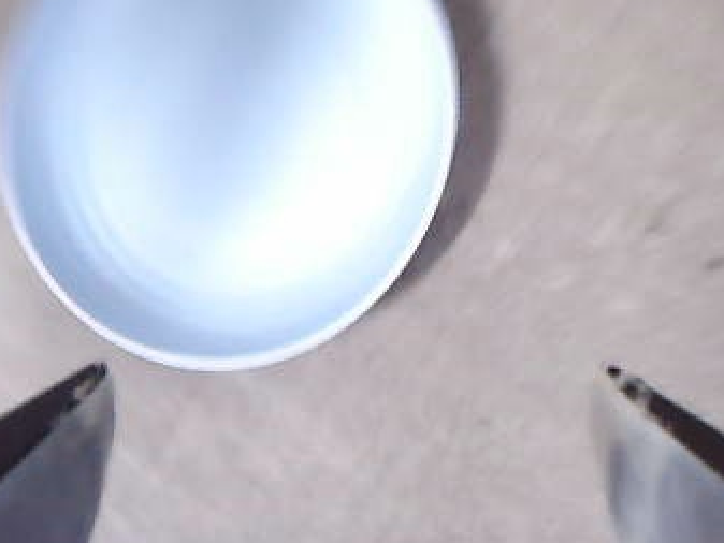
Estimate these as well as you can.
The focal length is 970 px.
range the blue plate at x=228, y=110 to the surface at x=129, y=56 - 5.1 centimetres.
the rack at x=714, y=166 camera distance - No rack in this image.
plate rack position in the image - Not in this picture.
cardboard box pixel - Not in view.
